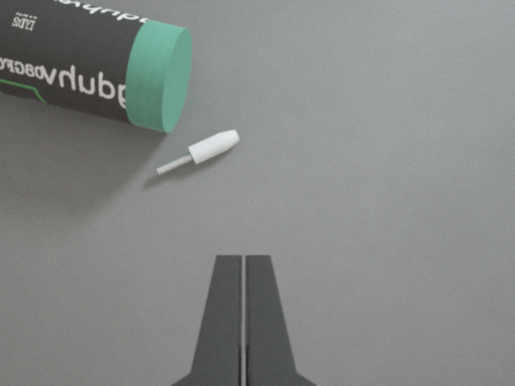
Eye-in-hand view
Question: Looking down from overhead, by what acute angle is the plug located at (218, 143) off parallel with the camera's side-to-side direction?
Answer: 26 degrees

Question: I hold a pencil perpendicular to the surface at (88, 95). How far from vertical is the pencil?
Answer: 57 degrees

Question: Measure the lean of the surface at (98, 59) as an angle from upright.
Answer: 72 degrees

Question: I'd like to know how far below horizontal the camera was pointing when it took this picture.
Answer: 81 degrees

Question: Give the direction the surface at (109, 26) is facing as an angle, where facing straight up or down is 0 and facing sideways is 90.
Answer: 18 degrees

